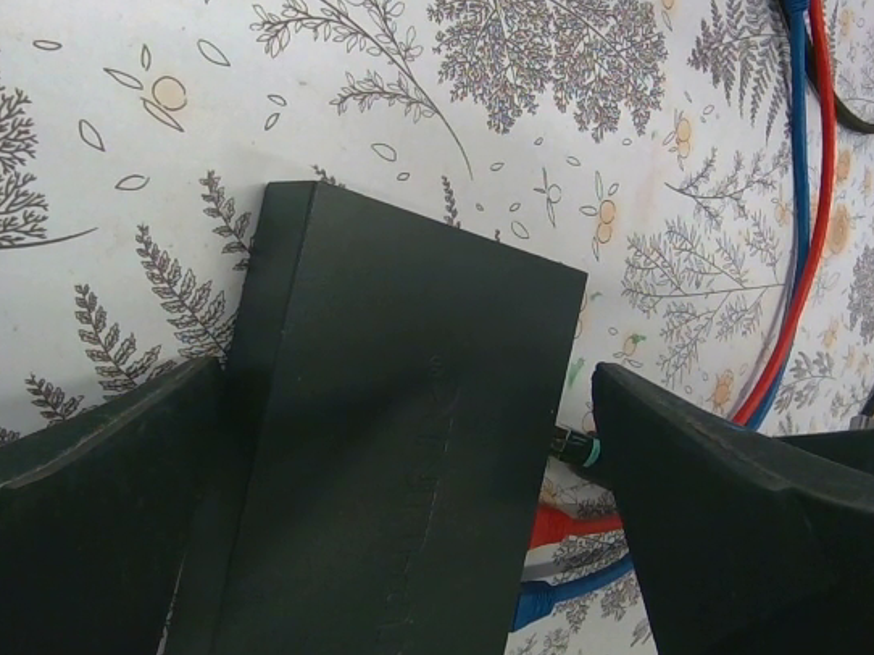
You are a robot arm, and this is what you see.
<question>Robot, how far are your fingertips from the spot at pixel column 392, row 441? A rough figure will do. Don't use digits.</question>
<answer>Two centimetres</answer>
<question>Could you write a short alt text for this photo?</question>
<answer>A dark boxy object sits between two black gripper fingers over a white botanical-print surface, with red and blue cables to the right.</answer>
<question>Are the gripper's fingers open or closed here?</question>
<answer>Open</answer>
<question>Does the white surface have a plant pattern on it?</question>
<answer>Yes, it is printed with leaves, sprigs and branches.</answer>
